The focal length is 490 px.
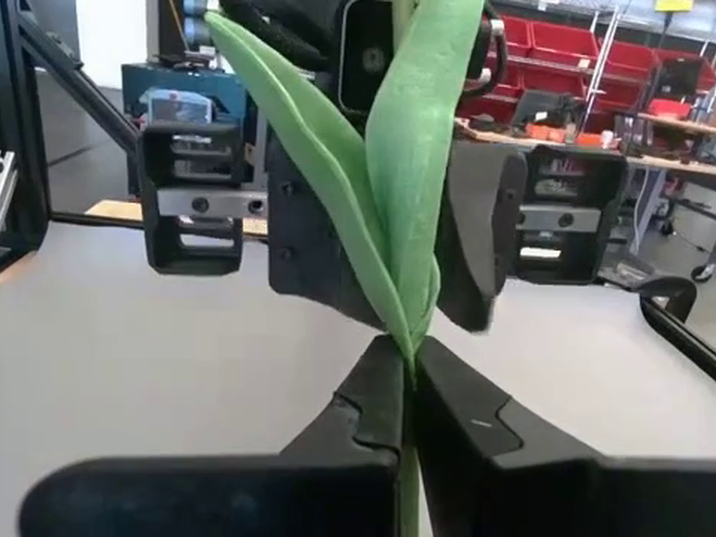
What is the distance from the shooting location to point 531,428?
0.214ft

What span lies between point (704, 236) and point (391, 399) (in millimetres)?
4477

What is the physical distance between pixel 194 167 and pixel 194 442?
0.687ft

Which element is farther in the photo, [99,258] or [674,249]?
[674,249]

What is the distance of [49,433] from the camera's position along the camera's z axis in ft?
0.988

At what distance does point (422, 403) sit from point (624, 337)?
52.7 cm

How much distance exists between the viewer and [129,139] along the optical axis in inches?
18.96

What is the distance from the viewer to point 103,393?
0.339 m

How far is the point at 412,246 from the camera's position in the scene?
0.098 meters

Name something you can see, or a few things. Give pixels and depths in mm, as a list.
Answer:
- long leaves (407, 346): 96 mm

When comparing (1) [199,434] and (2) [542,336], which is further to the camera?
(2) [542,336]

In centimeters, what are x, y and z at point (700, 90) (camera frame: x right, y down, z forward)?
(246.9, -128.7, 340.6)

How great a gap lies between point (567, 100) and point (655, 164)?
71.3 centimetres

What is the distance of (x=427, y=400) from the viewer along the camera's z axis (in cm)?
8.4

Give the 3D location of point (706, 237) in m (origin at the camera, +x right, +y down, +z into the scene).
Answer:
(2.677, -0.236, 3.628)

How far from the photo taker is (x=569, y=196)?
18.7cm

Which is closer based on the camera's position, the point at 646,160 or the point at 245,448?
the point at 245,448

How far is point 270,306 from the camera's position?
47.8cm
